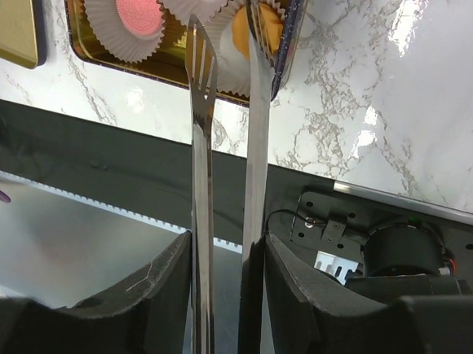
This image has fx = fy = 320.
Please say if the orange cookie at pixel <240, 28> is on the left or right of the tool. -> right
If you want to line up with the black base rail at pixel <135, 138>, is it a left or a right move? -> left
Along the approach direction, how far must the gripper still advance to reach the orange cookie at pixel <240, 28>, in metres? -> about 0.163 m
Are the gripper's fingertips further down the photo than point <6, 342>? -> no
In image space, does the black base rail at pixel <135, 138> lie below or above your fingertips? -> above
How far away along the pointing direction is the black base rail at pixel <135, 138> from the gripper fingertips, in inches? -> about 7.7 in
